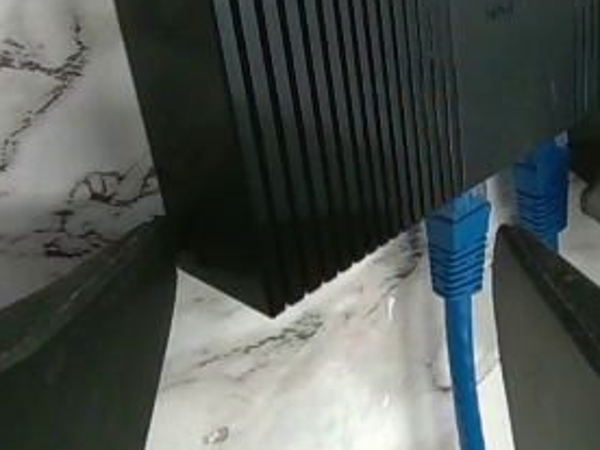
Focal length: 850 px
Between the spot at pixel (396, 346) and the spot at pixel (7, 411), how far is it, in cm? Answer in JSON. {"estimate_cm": 13.8}
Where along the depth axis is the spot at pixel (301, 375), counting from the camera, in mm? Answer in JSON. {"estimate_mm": 192}
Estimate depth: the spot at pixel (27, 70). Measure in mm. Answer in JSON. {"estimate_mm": 131}
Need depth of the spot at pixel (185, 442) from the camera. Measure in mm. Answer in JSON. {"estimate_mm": 176}
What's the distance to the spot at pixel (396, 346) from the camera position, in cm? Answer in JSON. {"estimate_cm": 21.1}
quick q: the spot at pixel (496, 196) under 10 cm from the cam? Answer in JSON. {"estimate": false}
